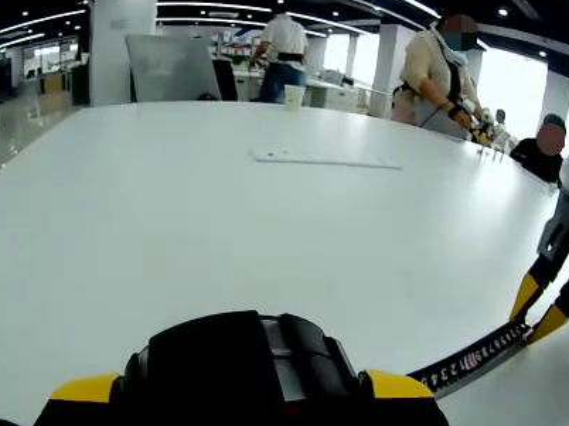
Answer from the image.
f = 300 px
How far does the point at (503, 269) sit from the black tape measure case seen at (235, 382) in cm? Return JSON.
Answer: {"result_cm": 37.0}
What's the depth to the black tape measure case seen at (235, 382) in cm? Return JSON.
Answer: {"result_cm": 7.6}
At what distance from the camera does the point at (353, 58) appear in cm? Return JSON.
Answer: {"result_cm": 598.3}
